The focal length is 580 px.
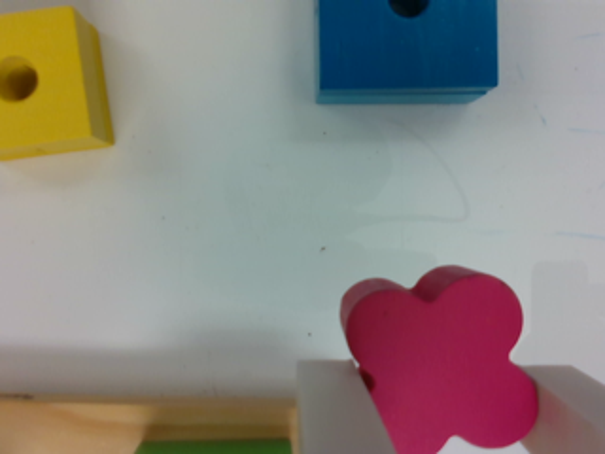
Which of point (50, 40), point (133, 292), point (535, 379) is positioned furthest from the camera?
point (133, 292)

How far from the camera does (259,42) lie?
23.7 cm

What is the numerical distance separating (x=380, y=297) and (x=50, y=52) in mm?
154

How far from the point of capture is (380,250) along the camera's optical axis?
240mm

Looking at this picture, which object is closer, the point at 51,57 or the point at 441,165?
the point at 51,57

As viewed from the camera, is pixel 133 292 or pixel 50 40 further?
pixel 133 292

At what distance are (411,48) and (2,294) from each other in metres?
0.184

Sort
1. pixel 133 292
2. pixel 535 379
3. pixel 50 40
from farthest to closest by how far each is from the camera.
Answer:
pixel 133 292 → pixel 50 40 → pixel 535 379

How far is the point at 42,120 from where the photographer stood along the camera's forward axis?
0.205 m

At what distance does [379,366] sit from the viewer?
12.4 cm

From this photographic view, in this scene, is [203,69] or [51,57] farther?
[203,69]

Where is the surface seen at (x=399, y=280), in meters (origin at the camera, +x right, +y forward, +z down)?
(0.040, 0.240, 0.023)

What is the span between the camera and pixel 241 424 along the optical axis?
0.738 ft

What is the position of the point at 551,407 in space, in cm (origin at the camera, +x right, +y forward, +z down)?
(5.1, 12.0, 3.7)

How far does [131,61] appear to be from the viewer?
234mm

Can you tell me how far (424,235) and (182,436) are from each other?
12.4 centimetres

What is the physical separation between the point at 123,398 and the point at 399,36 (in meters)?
0.173

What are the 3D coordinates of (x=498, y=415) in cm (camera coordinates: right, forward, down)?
(4.1, 12.5, 4.0)

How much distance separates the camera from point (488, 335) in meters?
0.125

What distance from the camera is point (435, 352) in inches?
4.88

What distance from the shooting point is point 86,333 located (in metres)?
0.234

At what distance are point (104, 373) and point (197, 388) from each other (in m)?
0.037
